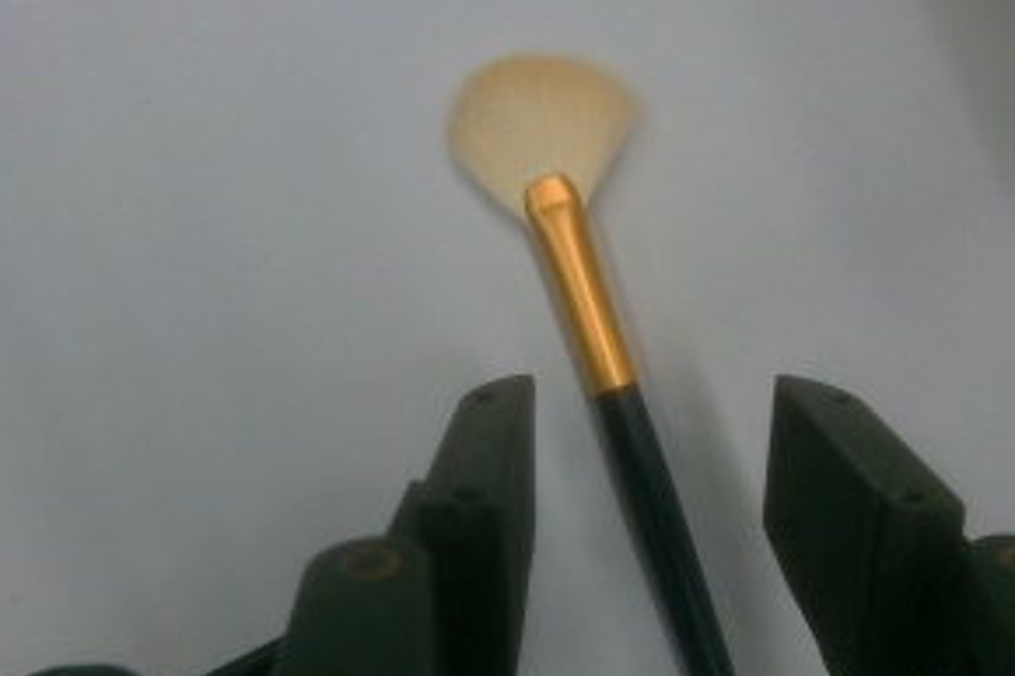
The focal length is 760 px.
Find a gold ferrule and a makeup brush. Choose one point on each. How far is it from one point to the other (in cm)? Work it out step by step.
Gold ferrule: pixel (554, 208), depth ≈ 12.3 cm
Makeup brush: pixel (544, 110), depth ≈ 12.4 cm
Offset across the image ≈ 1.6 cm
Depth offset = 12.4 - 12.3 = 0.1 cm
Straight-line distance = √(offset across the image² + depth offset²) = √(1.6² + 0.1²) = 1.6 cm
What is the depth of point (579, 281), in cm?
12.3
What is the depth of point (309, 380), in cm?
13.0
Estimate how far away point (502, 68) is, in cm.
13.0
